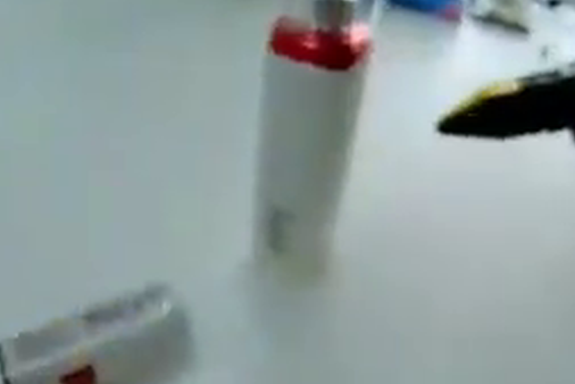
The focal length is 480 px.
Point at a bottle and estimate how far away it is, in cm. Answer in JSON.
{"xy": [319, 53], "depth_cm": 18.2}
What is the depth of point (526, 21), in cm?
83.1
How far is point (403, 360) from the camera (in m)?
0.230
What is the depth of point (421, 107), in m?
0.453
